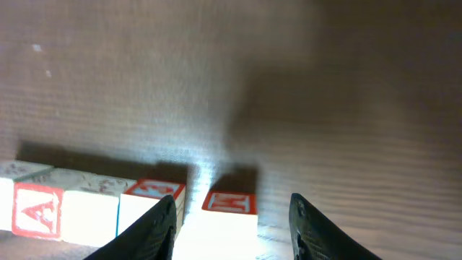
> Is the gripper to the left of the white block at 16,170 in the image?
no
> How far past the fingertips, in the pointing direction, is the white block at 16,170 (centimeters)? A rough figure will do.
5 centimeters
